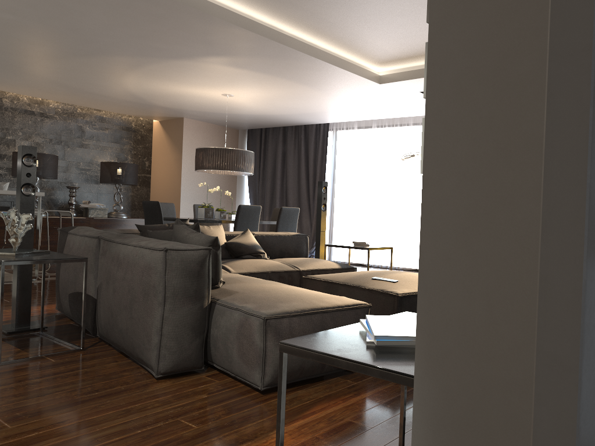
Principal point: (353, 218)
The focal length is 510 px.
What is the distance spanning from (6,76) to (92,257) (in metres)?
4.74

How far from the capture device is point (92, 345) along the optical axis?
3.21 m

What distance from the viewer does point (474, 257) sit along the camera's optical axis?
2.33 feet

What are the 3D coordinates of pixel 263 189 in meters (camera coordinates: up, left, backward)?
(0.57, 1.78, -10.09)

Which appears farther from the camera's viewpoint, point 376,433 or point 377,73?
point 377,73

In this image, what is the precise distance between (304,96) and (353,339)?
6.11m

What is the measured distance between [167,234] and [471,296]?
9.87 feet

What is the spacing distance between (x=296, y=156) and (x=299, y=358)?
7484mm

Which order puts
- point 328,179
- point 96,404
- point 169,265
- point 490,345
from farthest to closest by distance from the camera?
1. point 328,179
2. point 169,265
3. point 96,404
4. point 490,345

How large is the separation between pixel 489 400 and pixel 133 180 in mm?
8975

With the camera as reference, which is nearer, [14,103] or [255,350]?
[255,350]

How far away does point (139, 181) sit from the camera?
9424mm

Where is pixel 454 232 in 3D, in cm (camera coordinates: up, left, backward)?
(-2, -15, -74)

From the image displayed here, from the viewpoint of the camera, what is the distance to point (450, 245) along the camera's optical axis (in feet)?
2.44

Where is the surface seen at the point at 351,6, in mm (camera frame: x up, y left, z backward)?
(1825, 19, -4414)

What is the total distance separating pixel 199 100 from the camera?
24.8 ft

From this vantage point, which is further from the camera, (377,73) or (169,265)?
(377,73)

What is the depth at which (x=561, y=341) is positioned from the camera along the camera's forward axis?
0.34 m

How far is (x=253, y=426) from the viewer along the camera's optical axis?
209cm

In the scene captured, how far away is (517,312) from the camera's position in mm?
659

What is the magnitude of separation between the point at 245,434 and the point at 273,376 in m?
0.46

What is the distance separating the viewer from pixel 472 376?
71 centimetres

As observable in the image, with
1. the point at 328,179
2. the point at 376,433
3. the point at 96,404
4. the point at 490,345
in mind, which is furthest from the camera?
the point at 328,179
